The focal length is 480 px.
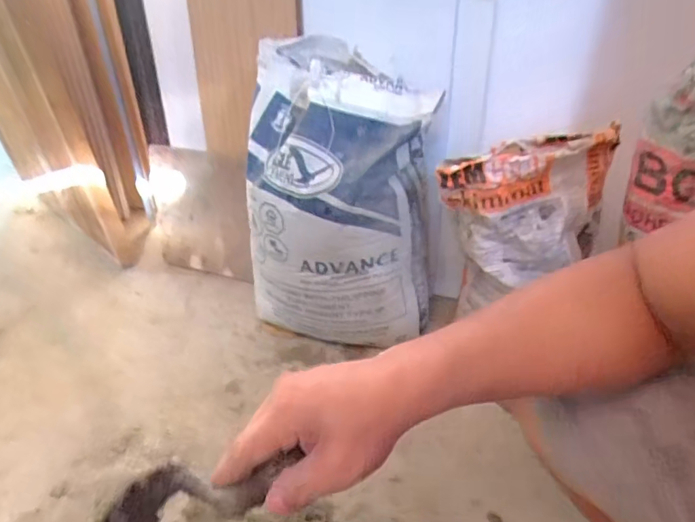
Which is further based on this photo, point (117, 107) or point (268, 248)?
point (117, 107)

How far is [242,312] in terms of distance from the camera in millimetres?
1088

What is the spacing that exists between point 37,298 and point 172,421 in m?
0.623

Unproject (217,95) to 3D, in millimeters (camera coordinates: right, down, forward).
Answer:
(-326, -414, 1200)

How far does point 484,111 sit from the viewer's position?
85.0 cm

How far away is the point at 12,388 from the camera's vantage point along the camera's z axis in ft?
3.177

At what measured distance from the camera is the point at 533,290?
1.266ft

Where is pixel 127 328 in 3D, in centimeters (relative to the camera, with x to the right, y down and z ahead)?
(-49.5, 15.2, 108.0)

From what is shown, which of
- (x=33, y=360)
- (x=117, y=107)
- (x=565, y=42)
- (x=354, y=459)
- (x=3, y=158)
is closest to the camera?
(x=354, y=459)

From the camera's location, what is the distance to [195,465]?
798mm

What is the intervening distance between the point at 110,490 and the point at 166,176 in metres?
0.721

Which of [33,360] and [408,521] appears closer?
[408,521]

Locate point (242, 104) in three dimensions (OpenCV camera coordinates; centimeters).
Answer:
(-26.2, -39.1, 119.9)

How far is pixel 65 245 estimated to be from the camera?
1.447m

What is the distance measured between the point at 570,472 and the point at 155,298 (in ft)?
3.243

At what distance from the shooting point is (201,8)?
1114 mm

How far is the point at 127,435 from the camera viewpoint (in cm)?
84.5

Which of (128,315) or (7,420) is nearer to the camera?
(7,420)

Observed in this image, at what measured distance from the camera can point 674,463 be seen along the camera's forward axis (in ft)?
1.213

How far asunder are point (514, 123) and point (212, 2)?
0.736 m

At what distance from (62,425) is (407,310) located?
26.30 inches

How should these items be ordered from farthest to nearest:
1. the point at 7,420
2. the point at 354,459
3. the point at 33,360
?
1. the point at 33,360
2. the point at 7,420
3. the point at 354,459

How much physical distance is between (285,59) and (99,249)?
848 millimetres
